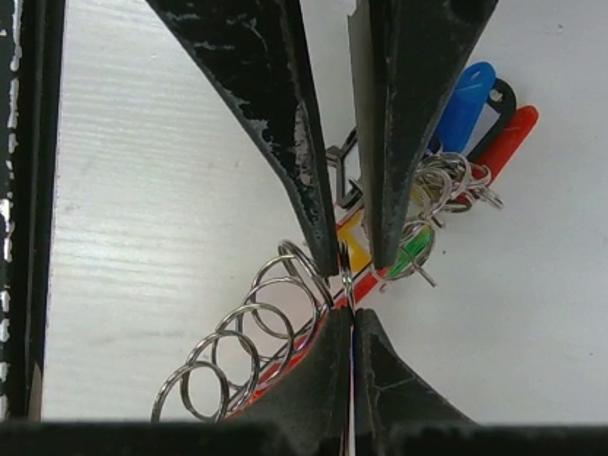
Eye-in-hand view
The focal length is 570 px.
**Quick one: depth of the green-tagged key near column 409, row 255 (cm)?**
20.9 centimeters

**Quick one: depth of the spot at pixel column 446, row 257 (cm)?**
23.9 centimeters

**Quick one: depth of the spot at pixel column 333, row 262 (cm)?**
13.3 centimeters

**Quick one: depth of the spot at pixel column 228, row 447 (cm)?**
3.3 centimeters

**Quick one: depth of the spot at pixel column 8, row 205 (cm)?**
22.9 centimeters

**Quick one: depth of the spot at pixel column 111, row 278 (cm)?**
23.6 centimeters

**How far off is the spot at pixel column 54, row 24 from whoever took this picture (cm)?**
22.2 centimeters

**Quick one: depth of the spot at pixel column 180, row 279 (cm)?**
23.7 centimeters

